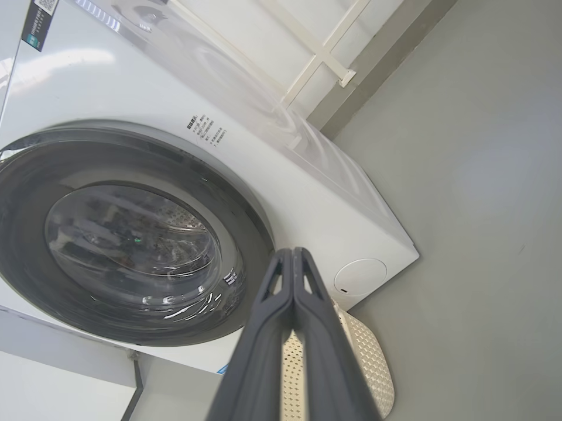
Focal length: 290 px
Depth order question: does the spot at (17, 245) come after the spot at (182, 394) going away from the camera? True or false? false
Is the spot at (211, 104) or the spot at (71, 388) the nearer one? spot at (211, 104)
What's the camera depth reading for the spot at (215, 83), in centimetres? 43.3
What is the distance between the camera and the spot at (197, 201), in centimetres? 40.1
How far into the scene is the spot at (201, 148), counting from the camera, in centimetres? 39.1
